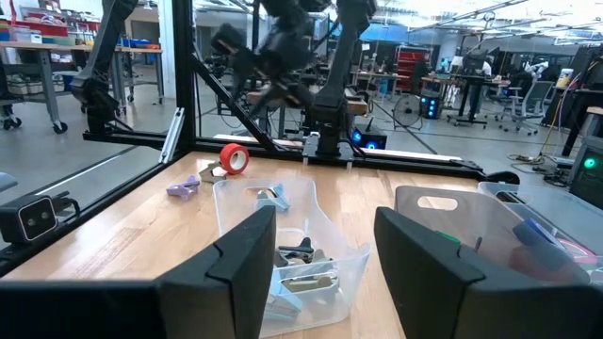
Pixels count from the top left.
Operator: is point (77, 19) further away than 1000 mm from cam
Robot: yes
Operator: is point (445, 199) further away than 900 mm from cam
Robot: no
Operator: is point (350, 290) further away than 450 mm from cam
Robot: no
Operator: is point (382, 75) further away than 10000 mm from cam
Robot: no
Operator: is point (357, 225) further away than 220 mm from cam
Robot: yes
Operator: is point (574, 312) further away than 20 mm from cam
Robot: yes
Operator: What's the z-distance of point (64, 314) from the camera?
Robot: 35 mm
